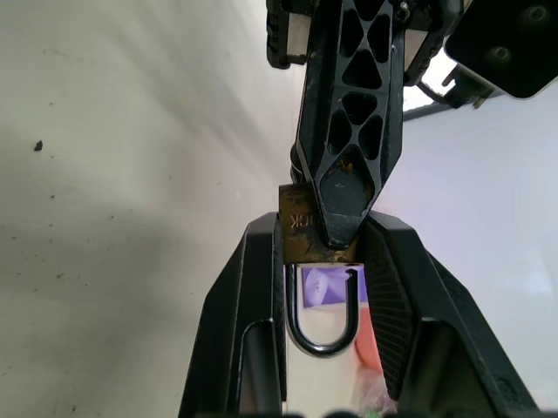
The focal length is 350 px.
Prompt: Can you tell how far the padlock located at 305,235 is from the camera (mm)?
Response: It's roughly 91 millimeters from the lens.

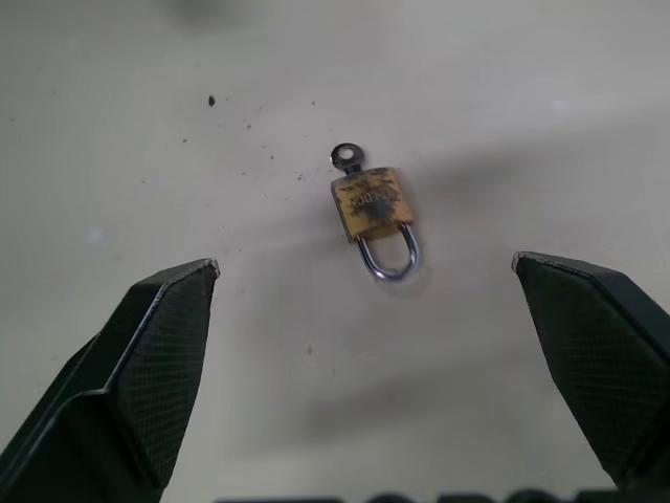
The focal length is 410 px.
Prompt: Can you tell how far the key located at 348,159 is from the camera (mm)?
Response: It's roughly 156 millimeters from the lens.

